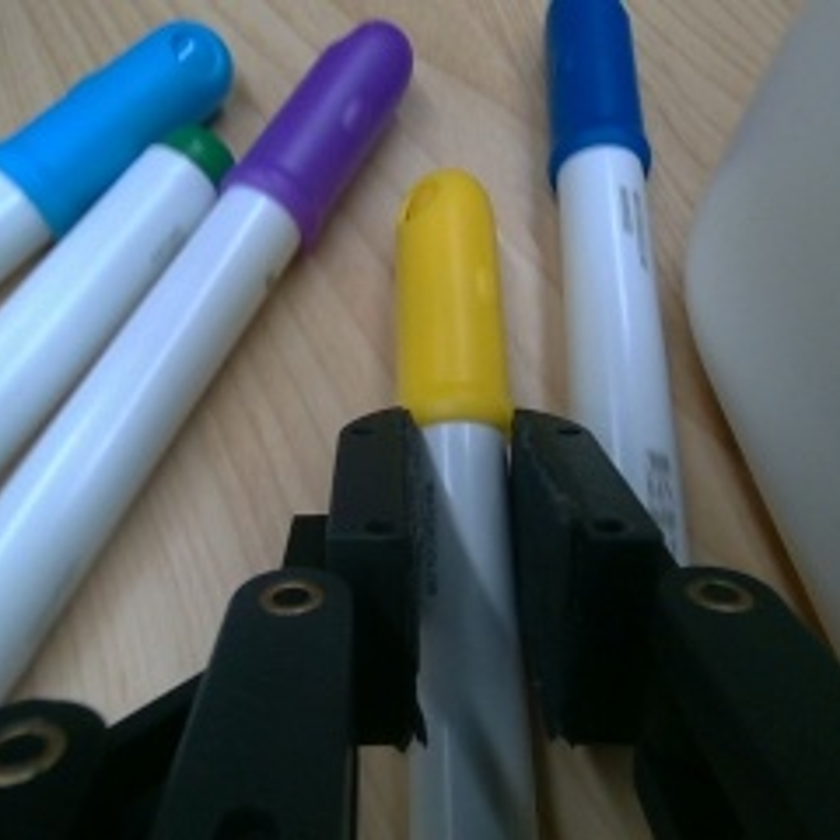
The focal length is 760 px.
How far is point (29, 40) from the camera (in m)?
0.151
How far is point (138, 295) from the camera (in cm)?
11.5
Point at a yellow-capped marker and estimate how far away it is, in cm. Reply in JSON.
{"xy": [453, 299], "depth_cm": 10.9}
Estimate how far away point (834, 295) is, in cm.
8.6
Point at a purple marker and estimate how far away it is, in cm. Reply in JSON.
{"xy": [176, 383], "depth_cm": 10.7}
